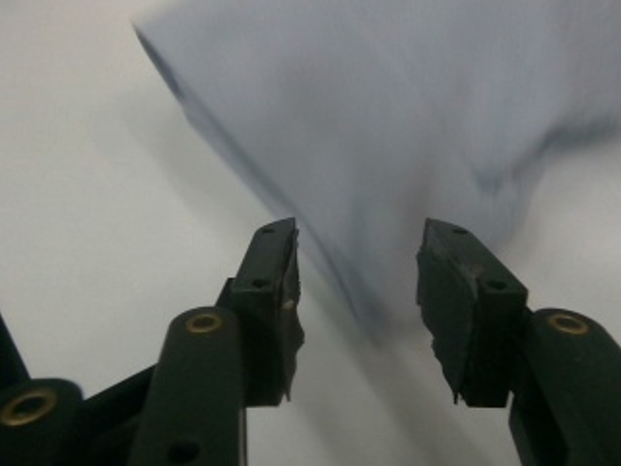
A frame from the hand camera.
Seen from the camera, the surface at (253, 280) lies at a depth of 0.079 metres.
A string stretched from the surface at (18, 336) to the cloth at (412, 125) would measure 0.171 metres.
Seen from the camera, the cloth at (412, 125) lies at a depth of 0.168 metres.
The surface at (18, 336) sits 0.157 metres from the camera.
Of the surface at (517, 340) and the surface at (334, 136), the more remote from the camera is the surface at (334, 136).
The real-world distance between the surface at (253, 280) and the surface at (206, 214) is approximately 0.100 metres.
